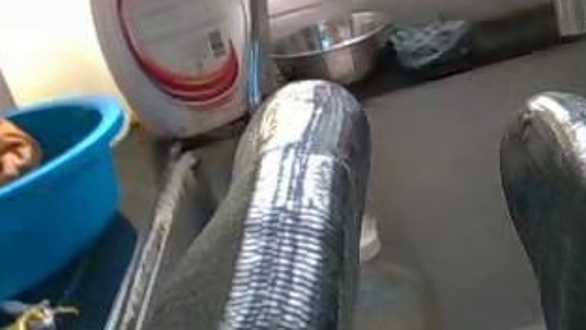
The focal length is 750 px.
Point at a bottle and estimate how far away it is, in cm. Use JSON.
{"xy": [167, 4], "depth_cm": 46.8}
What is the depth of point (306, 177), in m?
0.07
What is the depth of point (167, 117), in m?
0.48
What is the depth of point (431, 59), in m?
0.50
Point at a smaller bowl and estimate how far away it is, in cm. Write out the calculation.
Pixel: (337, 51)
Edges: (281, 69), (388, 36)
Apparent size = √((388 − 281)² + (69 − 36)²) = 112 px
True size ≈ 7.6 cm
Depth = focal length × true size / apparent size = 750 × 7.6 / 112 = 50.9 cm
